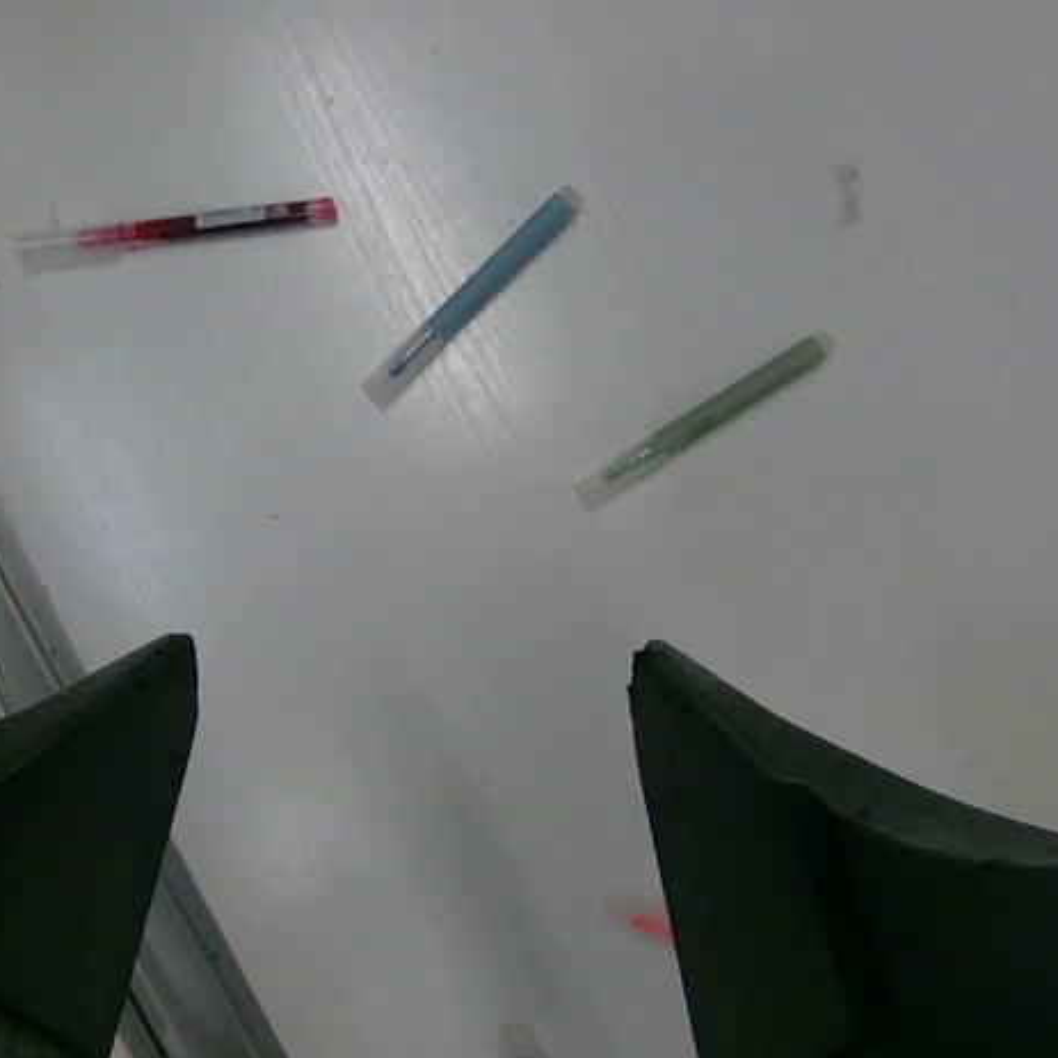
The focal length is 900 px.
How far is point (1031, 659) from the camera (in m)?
0.370
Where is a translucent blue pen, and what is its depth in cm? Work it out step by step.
Location: (554, 215)
Opposite edges: (371, 398), (576, 193)
Size in the image = sqrt((576 - 371)^2 + (398 - 193)^2) = 290 px
Real size ≈ 12.0 cm
Distance = focal length * real size / size in the image = 900 * 12.0 / 290 = 37.2 cm
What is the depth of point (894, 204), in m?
0.366
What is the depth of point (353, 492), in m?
0.387
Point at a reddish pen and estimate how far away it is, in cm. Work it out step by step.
Location: (316, 211)
Opposite edges: (17, 248), (337, 210)
Size in the image = sqrt((337 - 17)^2 + (248 - 210)^2) = 322 px
Real size ≈ 14.4 cm
Distance = focal length * real size / size in the image = 900 * 14.4 / 322 = 40.2 cm
